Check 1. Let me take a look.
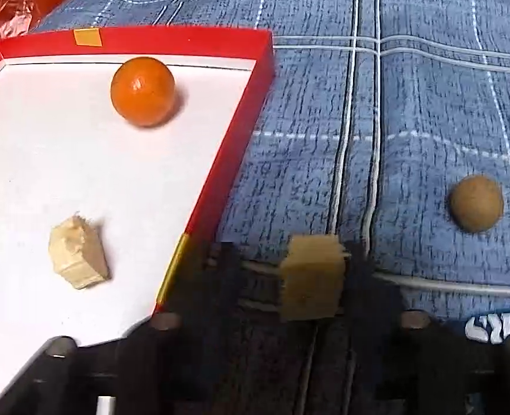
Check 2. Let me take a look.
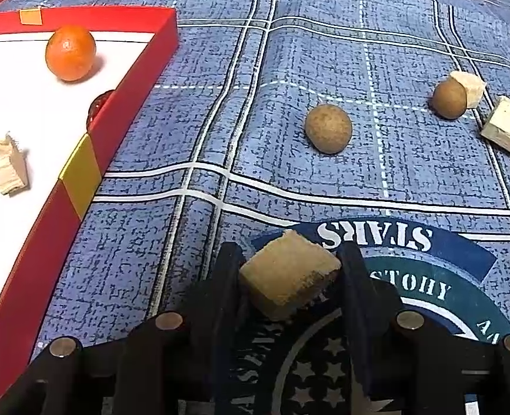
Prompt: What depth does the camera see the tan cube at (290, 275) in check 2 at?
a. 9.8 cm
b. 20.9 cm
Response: a. 9.8 cm

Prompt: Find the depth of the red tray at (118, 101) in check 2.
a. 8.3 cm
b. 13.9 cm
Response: b. 13.9 cm

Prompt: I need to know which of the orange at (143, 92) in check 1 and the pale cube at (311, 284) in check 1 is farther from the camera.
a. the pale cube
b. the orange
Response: b. the orange

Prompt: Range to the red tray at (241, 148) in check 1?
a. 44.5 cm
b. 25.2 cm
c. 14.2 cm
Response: c. 14.2 cm

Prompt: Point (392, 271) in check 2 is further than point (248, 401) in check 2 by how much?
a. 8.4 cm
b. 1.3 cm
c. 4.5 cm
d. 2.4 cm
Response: d. 2.4 cm

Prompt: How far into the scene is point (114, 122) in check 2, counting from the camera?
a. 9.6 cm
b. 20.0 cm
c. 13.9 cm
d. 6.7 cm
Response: c. 13.9 cm

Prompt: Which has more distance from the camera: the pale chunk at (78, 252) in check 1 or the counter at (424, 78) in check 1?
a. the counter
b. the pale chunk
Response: a. the counter

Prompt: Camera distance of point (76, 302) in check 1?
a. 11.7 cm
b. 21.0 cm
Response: a. 11.7 cm

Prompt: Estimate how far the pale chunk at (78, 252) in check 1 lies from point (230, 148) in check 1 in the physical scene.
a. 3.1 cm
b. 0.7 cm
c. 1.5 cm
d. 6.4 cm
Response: d. 6.4 cm

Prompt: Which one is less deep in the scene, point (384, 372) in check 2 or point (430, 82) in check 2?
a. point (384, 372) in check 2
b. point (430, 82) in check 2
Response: a. point (384, 372) in check 2

